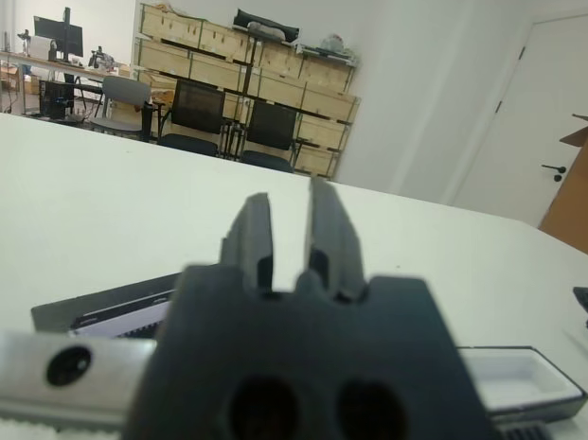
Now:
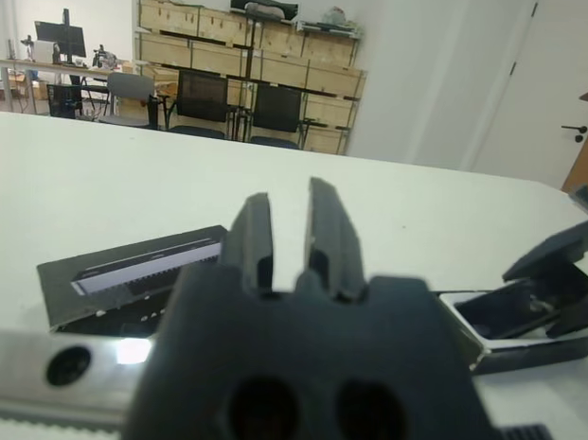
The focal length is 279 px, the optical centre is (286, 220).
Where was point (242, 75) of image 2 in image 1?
[240, 90]
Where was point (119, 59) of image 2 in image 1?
[117, 61]
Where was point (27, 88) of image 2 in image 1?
[19, 82]
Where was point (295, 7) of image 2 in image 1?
[297, 30]
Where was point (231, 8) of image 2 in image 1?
[234, 24]
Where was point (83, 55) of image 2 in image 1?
[80, 54]
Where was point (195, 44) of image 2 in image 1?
[195, 56]
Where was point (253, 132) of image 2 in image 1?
[246, 147]
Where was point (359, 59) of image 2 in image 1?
[353, 85]
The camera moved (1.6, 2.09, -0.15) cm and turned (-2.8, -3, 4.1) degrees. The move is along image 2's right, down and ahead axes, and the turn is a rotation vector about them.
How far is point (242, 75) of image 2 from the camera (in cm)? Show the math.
In image 1: (240, 90)
Lens distortion: small
Without the rotation = (240, 90) rotated by (2.8, 3, -4.1) degrees = (244, 77)
Shift in x = 244 - 242 = 2 px, too small to triangulate
Estimated depth ~ 243.2 cm
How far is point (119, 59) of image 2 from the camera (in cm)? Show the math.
In image 1: (117, 61)
Lens distortion: small
Without the rotation = (117, 61) rotated by (2.8, 3, -4.1) degrees = (121, 60)
Shift in x = 121 - 119 = 2 px, too small to triangulate
Estimated depth ~ 283.4 cm
